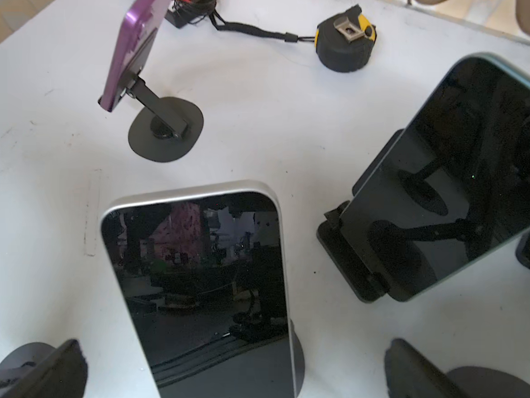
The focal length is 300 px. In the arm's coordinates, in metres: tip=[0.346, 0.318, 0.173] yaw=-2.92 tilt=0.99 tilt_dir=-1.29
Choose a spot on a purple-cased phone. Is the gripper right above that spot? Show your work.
Purple-cased phone: at (144, 16)
Spot straight below the gripper: (243, 360)
Offset right in the picture ≈ -0.053 m
Offset up in the picture ≈ 0.169 m
Picture right, in the arm's axes = (cos(yaw), sin(yaw)) = (cos(-2.92), sin(-2.92)) = (-0.976, -0.220)
Picture up, in the arm's axes = (-sin(yaw), cos(yaw)) = (0.220, -0.976)
Move = offset right × picture right + offset up × picture up = -0.053 × (-0.976, -0.220) + 0.169 × (0.220, -0.976) = (0.089, -0.153) m
Goal = tip + move = (0.346, 0.318) + (0.089, -0.153) = (0.435, 0.165) m
Length of the move = √(0.089² + (-0.153)²) = 0.177 m
Lined up (within 0.02 m)? 0.177 ≥ 0.02, so no
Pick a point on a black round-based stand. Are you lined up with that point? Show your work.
Black round-based stand: at (153, 140)
Spot straight below the gripper: (243, 360)
Offset right in the picture ≈ -0.102 m
Offset up in the picture ≈ 0.202 m
Picture right, in the arm's axes = (cos(yaw), sin(yaw)) = (cos(-2.92), sin(-2.92)) = (-0.976, -0.220)
Picture up, in the arm's axes = (-sin(yaw), cos(yaw)) = (0.220, -0.976)
Move = offset right × picture right + offset up × picture up = -0.102 × (-0.976, -0.220) + 0.202 × (0.220, -0.976) = (0.144, -0.175) m
Goal = tip + move = (0.346, 0.318) + (0.144, -0.175) = (0.490, 0.143) m
Length of the move = √(0.144² + (-0.175)²) = 0.227 m
Lined up (within 0.02 m)? 0.227 ≥ 0.02, so no
